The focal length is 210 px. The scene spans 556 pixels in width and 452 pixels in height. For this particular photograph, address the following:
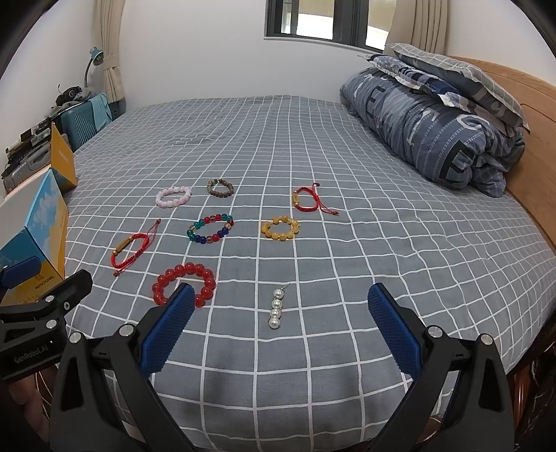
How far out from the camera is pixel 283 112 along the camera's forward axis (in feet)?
3.015

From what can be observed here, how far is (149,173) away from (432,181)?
796mm

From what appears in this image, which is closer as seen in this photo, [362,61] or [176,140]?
[176,140]

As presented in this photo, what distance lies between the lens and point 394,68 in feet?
1.963

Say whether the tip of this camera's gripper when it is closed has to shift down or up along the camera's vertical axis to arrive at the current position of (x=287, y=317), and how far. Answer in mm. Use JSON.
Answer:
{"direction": "down", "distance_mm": 60}

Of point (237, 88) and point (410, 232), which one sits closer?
point (410, 232)

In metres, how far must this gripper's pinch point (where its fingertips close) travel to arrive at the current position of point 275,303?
0.107

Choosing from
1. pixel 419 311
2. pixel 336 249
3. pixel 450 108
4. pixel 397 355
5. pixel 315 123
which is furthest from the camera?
pixel 315 123

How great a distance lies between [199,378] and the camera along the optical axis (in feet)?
0.490

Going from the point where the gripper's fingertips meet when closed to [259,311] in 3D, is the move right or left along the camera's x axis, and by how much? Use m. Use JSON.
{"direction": "left", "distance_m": 0.027}

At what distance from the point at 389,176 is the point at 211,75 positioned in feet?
3.677

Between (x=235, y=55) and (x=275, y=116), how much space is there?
52.7 centimetres

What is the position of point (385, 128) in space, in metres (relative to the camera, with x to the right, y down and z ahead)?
(0.382, -0.366, 0.679)

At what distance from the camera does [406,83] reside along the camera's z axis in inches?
21.51

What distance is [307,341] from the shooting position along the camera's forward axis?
190mm

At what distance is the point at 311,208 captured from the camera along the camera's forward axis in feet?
1.169

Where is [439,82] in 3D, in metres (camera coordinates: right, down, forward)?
(0.467, -0.429, 0.400)

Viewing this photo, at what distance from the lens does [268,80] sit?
40.06 inches

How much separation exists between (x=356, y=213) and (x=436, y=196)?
26.7 cm

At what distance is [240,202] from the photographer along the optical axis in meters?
0.367

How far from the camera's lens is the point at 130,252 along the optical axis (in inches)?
10.15

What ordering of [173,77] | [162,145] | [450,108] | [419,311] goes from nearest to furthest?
1. [419,311]
2. [450,108]
3. [162,145]
4. [173,77]

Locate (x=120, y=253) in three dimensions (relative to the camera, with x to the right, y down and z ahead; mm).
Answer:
(-247, 41, 253)

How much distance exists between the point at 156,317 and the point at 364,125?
107.7cm

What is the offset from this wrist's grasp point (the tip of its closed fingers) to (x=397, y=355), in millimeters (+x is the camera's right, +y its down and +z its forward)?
(47, 19, -59)

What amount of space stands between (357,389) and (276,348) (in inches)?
3.51

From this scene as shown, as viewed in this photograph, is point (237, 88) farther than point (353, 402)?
Yes
